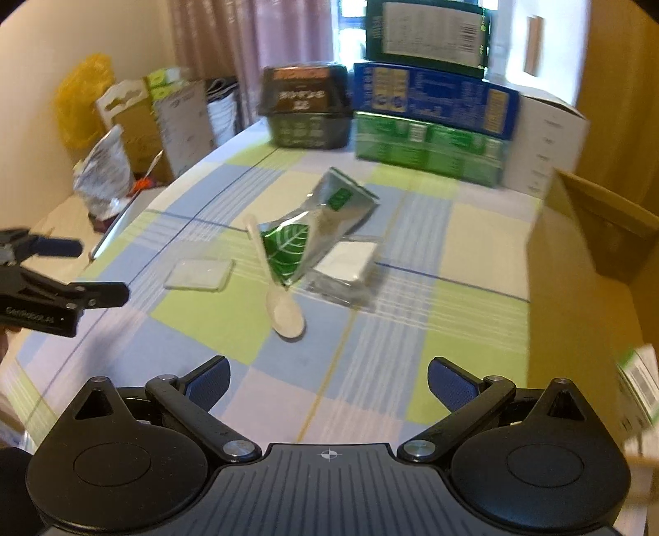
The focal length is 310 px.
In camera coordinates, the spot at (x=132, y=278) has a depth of 34.8cm.
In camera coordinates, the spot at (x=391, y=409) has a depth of 23.6cm.
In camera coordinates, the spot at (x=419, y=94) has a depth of 40.3cm.
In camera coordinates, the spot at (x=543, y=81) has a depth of 56.1cm.
